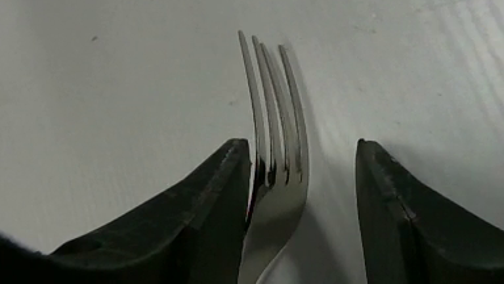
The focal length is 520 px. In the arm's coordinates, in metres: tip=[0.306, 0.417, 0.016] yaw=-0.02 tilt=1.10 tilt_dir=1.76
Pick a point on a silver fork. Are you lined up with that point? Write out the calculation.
Silver fork: at (276, 107)
Spot straight below the gripper: (315, 152)
Error right in the image ≈ -0.013 m
Error up in the image ≈ 0.015 m
Image right, in the arm's axes = (cos(yaw), sin(yaw)) = (cos(-0.02), sin(-0.02)) = (1.000, -0.020)
Image up, in the arm's axes = (-sin(yaw), cos(yaw)) = (0.020, 1.000)
Move = error right · image right + error up · image up = -0.013 · (1.000, -0.020) + 0.015 · (0.020, 1.000) = (-0.013, 0.015) m
Target = tip + move = (0.306, 0.417) + (-0.013, 0.015) = (0.293, 0.432) m
Length of the move = √((-0.013)² + 0.015²) = 0.01985 m
Lined up (within 0.02 m)? 0.01985 < 0.02, so yes
